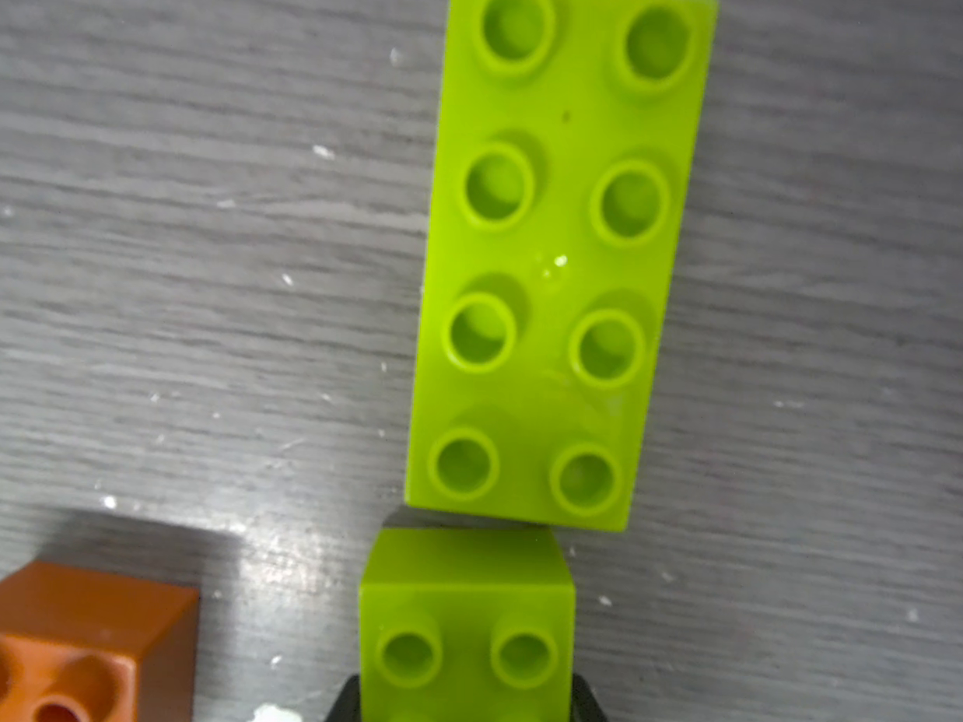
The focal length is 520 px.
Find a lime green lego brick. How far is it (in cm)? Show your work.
Position in the image: (463, 597)
Endpoints: (361, 696), (569, 696)
Span in the image = 569 - 361 = 208 px
True span ≈ 3.0 cm
Depth = focal length * true span / span in the image = 520 * 3.0 / 208 = 7.5 cm
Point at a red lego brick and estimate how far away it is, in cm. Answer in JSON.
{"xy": [54, 694], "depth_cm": 7.6}
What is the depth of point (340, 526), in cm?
9.4
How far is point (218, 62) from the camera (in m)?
0.080
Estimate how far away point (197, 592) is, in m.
0.096
